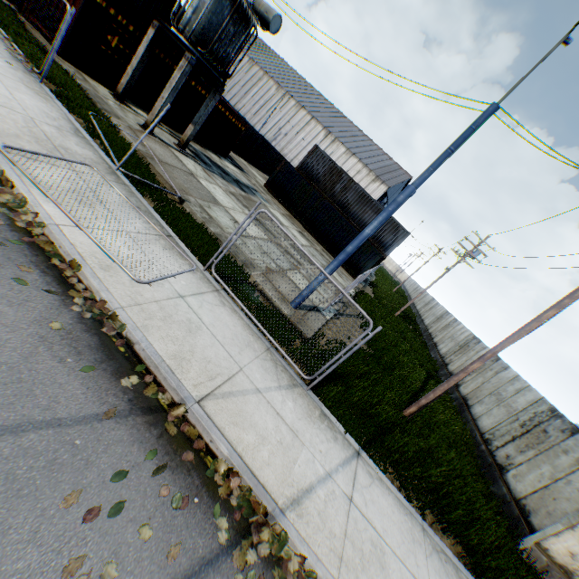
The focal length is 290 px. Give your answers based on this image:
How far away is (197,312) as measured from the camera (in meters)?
5.77

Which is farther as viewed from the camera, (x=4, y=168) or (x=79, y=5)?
(x=79, y=5)

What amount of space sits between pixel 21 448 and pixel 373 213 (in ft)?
88.7

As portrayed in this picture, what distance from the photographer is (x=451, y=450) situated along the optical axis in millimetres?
9414

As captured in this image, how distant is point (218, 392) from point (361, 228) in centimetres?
2458

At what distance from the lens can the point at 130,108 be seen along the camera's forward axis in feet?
44.1

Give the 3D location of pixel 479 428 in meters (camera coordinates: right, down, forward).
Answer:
(8.56, 6.27, 13.07)

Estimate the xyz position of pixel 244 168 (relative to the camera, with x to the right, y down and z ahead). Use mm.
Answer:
(-4094, -11042, 26469)

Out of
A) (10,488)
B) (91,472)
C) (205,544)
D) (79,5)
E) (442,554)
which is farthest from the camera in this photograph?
(79,5)

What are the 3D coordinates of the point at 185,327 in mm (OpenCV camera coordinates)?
(-1859, 690, 5195)

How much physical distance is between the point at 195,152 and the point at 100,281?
14.5 metres

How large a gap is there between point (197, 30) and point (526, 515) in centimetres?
2024

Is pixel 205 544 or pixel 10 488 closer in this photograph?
pixel 10 488

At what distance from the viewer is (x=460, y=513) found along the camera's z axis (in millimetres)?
7074

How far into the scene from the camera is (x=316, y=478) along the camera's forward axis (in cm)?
480

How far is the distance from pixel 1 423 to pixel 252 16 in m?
15.7

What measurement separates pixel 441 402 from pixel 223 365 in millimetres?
12880

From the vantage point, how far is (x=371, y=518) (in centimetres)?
503

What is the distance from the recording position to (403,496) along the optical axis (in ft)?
21.5

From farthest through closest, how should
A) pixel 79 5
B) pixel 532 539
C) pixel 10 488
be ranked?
pixel 79 5 > pixel 532 539 > pixel 10 488

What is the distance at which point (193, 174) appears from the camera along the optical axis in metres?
12.9

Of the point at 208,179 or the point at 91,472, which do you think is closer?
the point at 91,472

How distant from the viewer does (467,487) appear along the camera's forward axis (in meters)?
8.41
